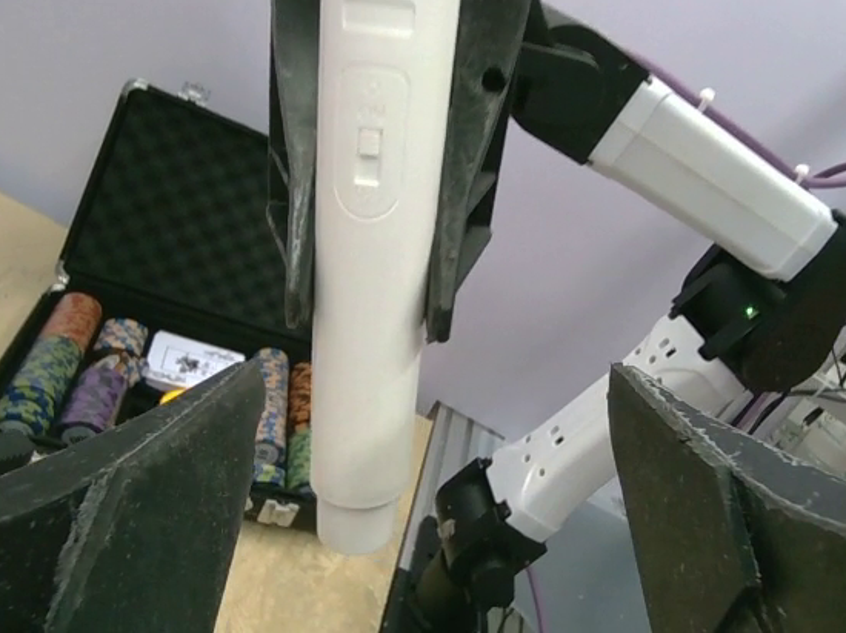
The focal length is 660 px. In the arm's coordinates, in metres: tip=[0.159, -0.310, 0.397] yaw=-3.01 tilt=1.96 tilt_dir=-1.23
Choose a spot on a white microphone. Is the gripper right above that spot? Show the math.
White microphone: at (377, 203)
Going straight down, the gripper lands: below the picture
Error right in the picture ≈ -0.027 m
Error up in the picture ≈ 0.030 m
Picture right, in the arm's axes = (cos(yaw), sin(yaw)) = (cos(-3.01), sin(-3.01)) = (-0.991, -0.131)
Picture up, in the arm's axes = (-sin(yaw), cos(yaw)) = (0.131, -0.991)
Move = error right × picture right + error up × picture up = -0.027 × (-0.991, -0.131) + 0.030 × (0.131, -0.991) = (0.031, -0.026) m
Target = tip + move = (0.159, -0.310) + (0.031, -0.026) = (0.190, -0.336) m
Distance to move = √(0.031² + (-0.026)²) = 0.040 m
Lined up (within 0.02 m)? 0.040 ≥ 0.02, so no
